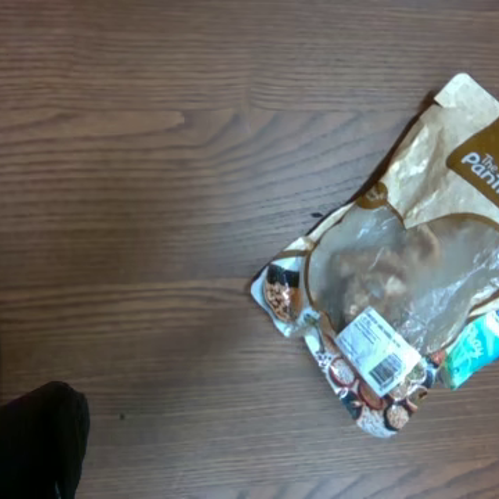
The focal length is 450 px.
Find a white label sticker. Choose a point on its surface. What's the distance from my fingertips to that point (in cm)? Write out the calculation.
Where the fingertips would meet: at (292, 410), depth ≈ 9.5 cm
White label sticker: at (383, 358), depth ≈ 29.2 cm
Ahead = object depth - fingertip depth = 29.2 - 9.5 = 19.7 cm
Right of the fingertips ≈ 5.7 cm
Down from the fingertips ≈ 3.6 cm
Distance = √(ahead² + right² + down²) = √(19.7² + 5.7² + 3.6²) = 20.8 cm
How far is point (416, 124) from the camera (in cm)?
33.9
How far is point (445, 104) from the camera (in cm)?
32.8
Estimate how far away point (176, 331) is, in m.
0.33
